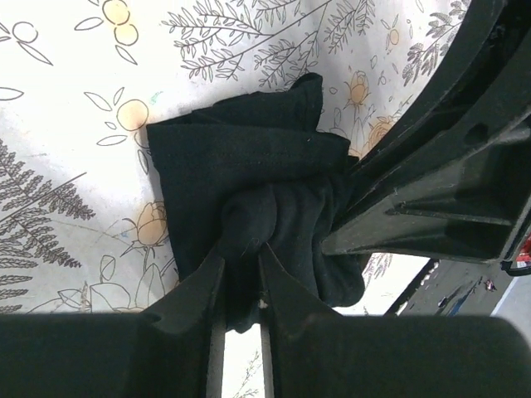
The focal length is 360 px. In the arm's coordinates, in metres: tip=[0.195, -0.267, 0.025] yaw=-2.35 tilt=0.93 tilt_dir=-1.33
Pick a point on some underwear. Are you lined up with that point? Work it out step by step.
Underwear: at (244, 170)
Where the gripper would land, going straight down: (219, 239)
Offset right in the picture ≈ 0.001 m
Offset up in the picture ≈ 0.032 m
Picture right, in the arm's axes = (cos(yaw), sin(yaw)) = (cos(-2.35), sin(-2.35)) = (-0.703, -0.711)
Picture up, in the arm's axes = (-sin(yaw), cos(yaw)) = (0.711, -0.703)
Move = offset right × picture right + offset up × picture up = 0.001 × (-0.703, -0.711) + 0.032 × (0.711, -0.703) = (0.022, -0.023) m
Target = tip + move = (0.195, -0.267) + (0.022, -0.023) = (0.217, -0.290) m
Distance to move = √(0.022² + (-0.023)²) = 0.032 m
Lined up (within 0.02 m)? 0.032 ≥ 0.02, so no
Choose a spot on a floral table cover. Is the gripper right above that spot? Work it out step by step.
Floral table cover: at (21, 166)
Where the gripper would land, going straight down: (219, 239)
Offset right in the picture ≈ -0.075 m
Offset up in the picture ≈ 0.034 m
Picture right, in the arm's axes = (cos(yaw), sin(yaw)) = (cos(-2.35), sin(-2.35)) = (-0.703, -0.711)
Picture up, in the arm's axes = (-sin(yaw), cos(yaw)) = (0.711, -0.703)
Move = offset right × picture right + offset up × picture up = -0.075 × (-0.703, -0.711) + 0.034 × (0.711, -0.703) = (0.077, 0.029) m
Target = tip + move = (0.195, -0.267) + (0.077, 0.029) = (0.272, -0.238) m
Distance to move = √(0.077² + 0.029²) = 0.082 m
Lined up (within 0.02 m)? 0.082 ≥ 0.02, so no
